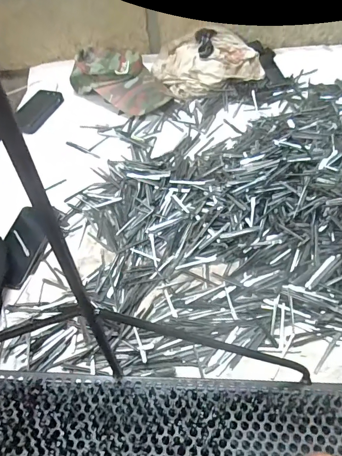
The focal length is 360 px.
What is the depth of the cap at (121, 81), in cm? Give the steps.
Endpoints: (75, 57), (172, 100)
True size ≈ 27.8 cm
Size in pixels = √((172 - 75)² + (100 - 57)²) = 106 px
Depth = focal length · true size / size in pixels = 360 · 27.8 / 106 = 94.4 cm
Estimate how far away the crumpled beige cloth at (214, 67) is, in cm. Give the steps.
Endpoints: (153, 75), (253, 48)
True size ≈ 28.3 cm
Size in pixels = √((253 - 153)² + (75 - 48)²) = 104 px
Depth = focal length · true size / size in pixels = 360 · 28.3 / 104 = 98.0 cm
